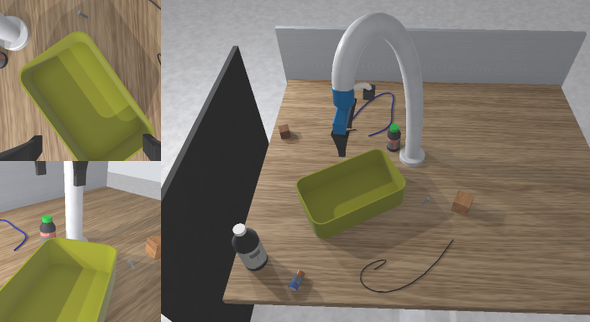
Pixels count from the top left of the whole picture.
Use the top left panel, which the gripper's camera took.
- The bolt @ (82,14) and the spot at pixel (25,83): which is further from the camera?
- The more distant is the bolt @ (82,14).
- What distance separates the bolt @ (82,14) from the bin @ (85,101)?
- Somewhere around 0.239 m.
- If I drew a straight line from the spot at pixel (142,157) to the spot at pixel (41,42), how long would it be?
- approx 0.434 m
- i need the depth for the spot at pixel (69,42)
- Close to 0.389 m.
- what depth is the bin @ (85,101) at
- I'd estimate 0.427 m.
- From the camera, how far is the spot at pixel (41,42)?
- That's 0.434 m.
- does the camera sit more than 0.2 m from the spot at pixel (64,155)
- yes
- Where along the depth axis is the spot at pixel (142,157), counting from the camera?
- It's 0.424 m away.
